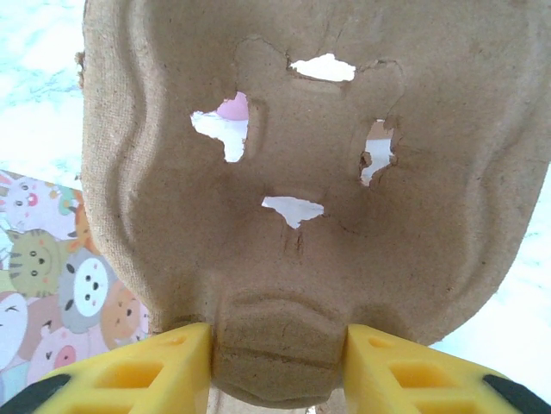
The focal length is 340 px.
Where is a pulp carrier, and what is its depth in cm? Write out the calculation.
Position in the image: (155, 198)
Edge pixels: (85, 204), (535, 204)
Size in pixels = 535 - 85 = 450 px
True size ≈ 10.4 cm
Distance = focal length × true size / size in pixels = 340 × 10.4 / 450 = 7.9 cm
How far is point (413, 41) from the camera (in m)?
0.08
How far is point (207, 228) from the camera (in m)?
0.10
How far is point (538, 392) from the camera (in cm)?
32.5
